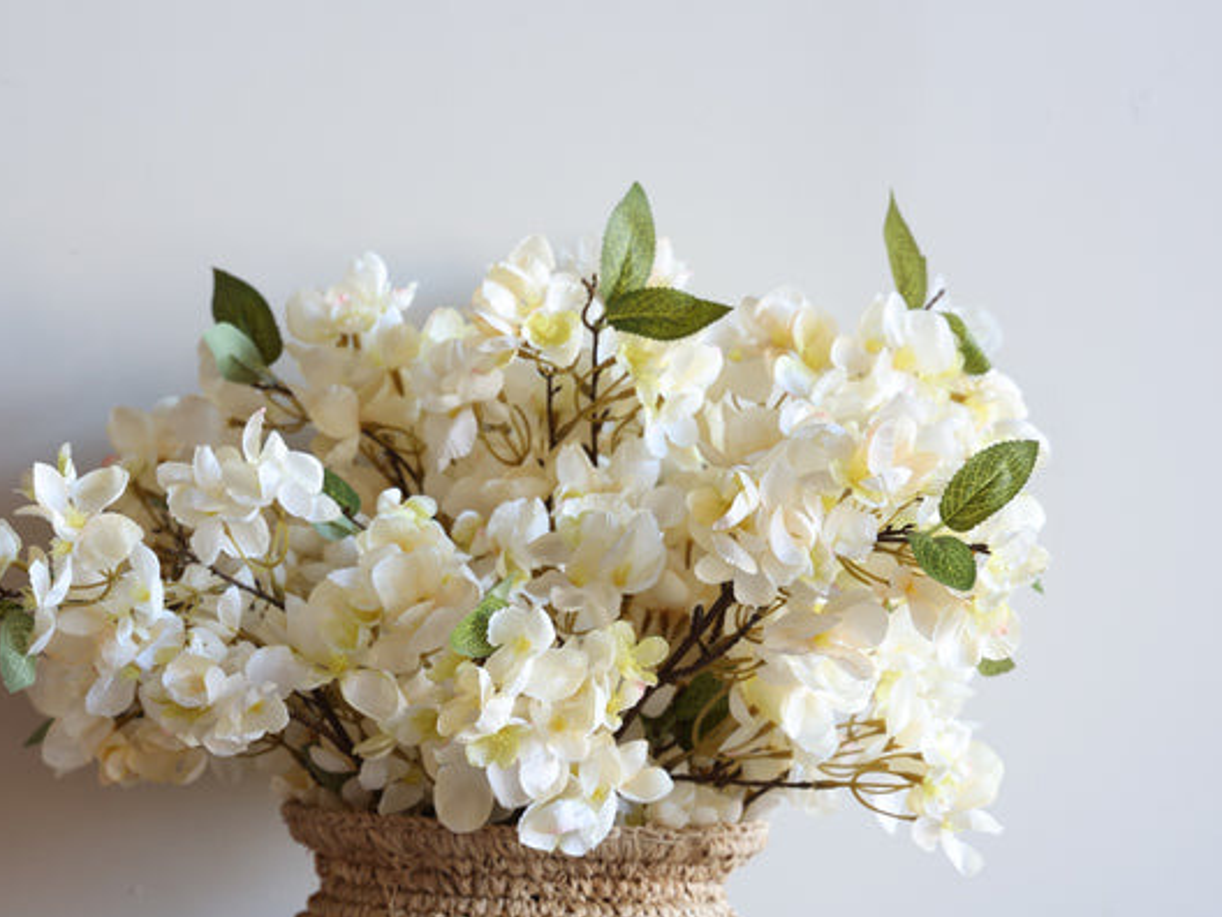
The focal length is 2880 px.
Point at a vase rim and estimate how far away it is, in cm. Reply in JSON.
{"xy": [510, 851], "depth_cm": 106.2}
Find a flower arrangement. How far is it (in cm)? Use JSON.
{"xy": [542, 556], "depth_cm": 103.7}
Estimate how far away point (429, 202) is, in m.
1.248
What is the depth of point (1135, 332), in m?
1.286
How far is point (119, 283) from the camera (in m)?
1.244
